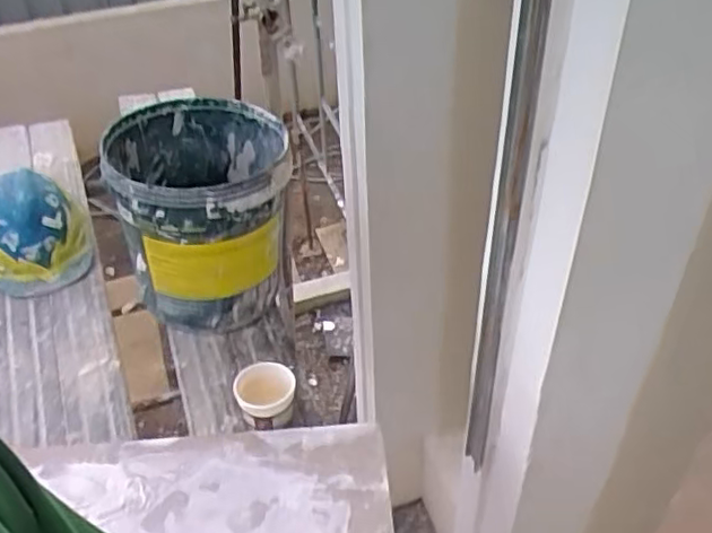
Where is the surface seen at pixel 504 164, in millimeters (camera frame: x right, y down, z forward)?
(194, -134, 961)

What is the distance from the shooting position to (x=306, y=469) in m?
1.108

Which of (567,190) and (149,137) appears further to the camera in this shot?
(149,137)

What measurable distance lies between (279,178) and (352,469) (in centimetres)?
49.7

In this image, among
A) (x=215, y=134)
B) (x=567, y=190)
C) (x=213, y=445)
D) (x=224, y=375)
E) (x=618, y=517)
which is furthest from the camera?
(x=618, y=517)

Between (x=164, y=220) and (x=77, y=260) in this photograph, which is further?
(x=77, y=260)

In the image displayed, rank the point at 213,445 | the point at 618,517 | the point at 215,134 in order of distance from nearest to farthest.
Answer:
1. the point at 213,445
2. the point at 215,134
3. the point at 618,517

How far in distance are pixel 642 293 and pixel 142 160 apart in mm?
917

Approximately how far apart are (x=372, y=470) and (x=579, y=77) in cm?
64.6

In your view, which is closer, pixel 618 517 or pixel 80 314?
pixel 80 314

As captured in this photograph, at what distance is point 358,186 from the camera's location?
253.7 centimetres

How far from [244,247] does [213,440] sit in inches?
12.46

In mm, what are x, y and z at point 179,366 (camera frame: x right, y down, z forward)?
(-303, 171, 1259)

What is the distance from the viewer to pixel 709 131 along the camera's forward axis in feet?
2.478

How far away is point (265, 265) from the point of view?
127.4 cm

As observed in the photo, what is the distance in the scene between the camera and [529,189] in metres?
0.932

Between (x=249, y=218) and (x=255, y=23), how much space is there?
2.474 ft

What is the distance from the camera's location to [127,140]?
1336 mm

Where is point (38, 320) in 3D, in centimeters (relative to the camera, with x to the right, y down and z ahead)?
(-59.5, 10.1, 138.2)

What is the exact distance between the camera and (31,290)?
141.5 cm

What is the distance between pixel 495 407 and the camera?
122.6cm

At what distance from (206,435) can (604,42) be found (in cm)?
80.6

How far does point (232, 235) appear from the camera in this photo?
47.42 inches
